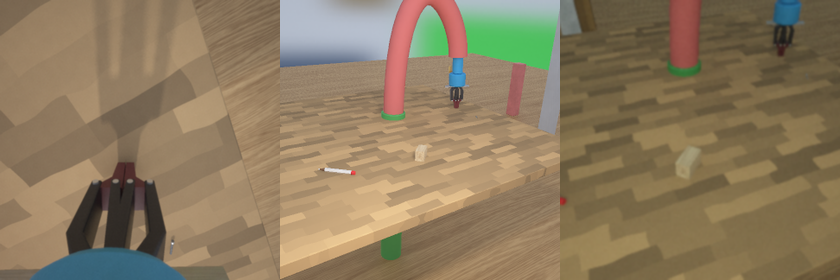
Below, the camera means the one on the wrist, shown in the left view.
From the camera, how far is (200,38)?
0.374ft

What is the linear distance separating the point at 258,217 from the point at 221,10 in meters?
0.809

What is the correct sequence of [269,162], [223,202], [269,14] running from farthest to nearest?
[269,162] → [269,14] → [223,202]

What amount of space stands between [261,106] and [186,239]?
0.901 meters

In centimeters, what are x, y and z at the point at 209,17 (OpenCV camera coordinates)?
(29.9, -52.3, 64.5)

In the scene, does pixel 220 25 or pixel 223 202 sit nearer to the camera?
pixel 223 202

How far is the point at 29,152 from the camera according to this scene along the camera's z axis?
0.139 m

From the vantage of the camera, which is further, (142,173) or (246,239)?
(246,239)

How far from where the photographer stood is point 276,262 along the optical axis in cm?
136.0

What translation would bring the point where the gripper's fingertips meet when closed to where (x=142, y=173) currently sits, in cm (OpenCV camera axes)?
(1.7, 0.2, 0.5)

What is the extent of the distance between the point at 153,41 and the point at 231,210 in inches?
7.96

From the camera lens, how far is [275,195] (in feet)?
3.462

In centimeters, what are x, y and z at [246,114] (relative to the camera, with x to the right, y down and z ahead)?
(57.7, -13.7, 81.8)

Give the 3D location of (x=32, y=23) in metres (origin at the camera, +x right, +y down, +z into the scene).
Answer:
(-0.074, -0.080, 0.104)

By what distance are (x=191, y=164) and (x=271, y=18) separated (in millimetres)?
916

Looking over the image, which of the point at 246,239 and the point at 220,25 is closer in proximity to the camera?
the point at 246,239

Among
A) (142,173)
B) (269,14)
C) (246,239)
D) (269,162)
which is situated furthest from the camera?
(269,162)

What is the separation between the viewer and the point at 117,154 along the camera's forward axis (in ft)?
0.477

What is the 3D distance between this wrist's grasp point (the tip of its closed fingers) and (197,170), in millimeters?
75

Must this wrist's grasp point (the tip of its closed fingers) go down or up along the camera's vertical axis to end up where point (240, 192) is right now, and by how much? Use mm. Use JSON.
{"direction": "down", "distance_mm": 29}

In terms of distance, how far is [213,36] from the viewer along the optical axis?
671mm

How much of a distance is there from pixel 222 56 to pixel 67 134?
2.693ft

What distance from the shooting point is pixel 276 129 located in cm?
86.3

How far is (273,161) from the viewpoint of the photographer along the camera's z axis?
3.098 ft

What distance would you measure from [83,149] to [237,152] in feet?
0.502

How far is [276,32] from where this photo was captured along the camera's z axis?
0.681 meters
